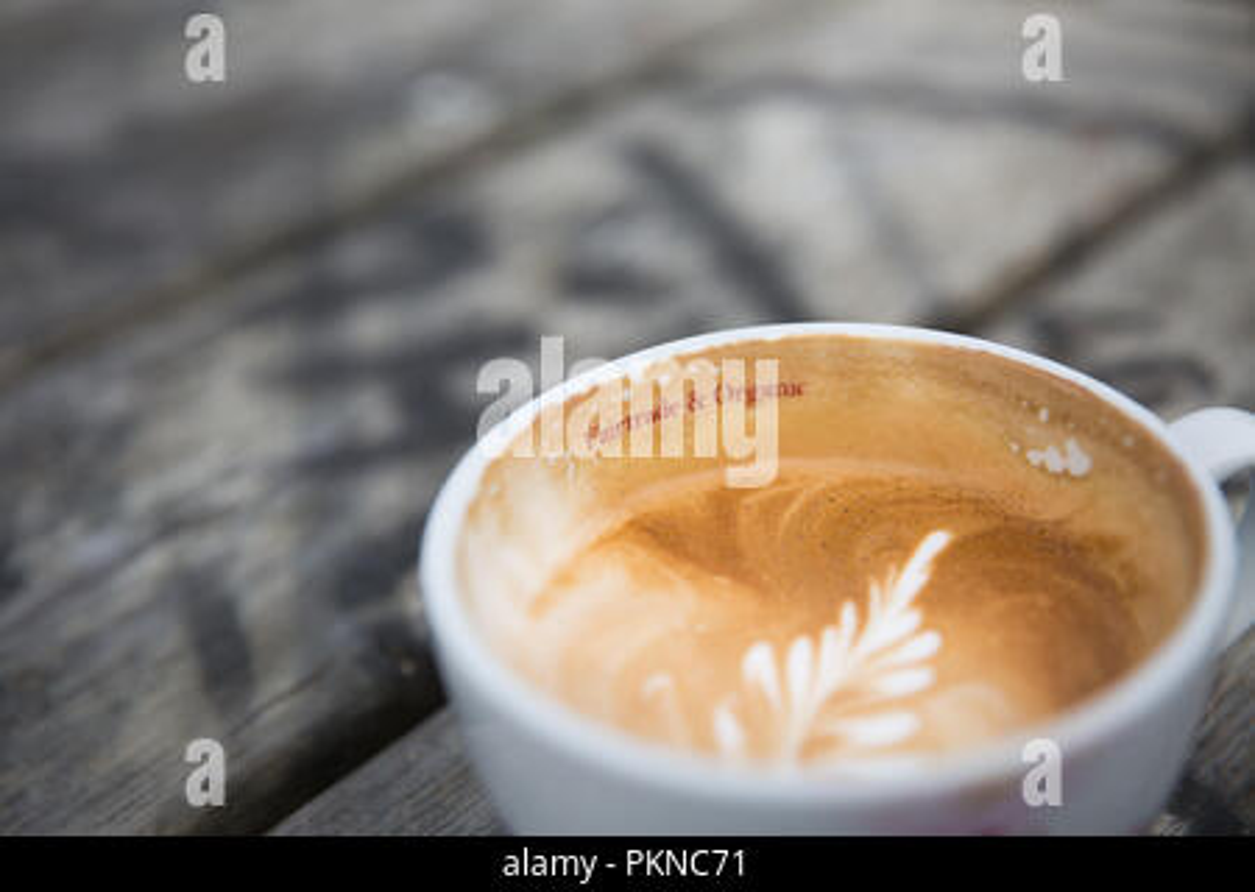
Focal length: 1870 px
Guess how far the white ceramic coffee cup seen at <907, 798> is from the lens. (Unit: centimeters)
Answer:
That's 23.3cm.
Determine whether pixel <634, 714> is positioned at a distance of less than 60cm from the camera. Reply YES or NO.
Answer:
YES
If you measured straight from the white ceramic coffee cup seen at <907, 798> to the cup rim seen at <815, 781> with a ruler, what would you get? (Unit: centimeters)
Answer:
Estimated: 1.2cm.
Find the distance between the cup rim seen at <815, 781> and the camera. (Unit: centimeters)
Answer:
Looks like 23.5cm.
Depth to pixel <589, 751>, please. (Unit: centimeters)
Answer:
I'd estimate 24.1cm.
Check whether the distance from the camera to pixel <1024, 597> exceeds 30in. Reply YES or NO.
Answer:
NO
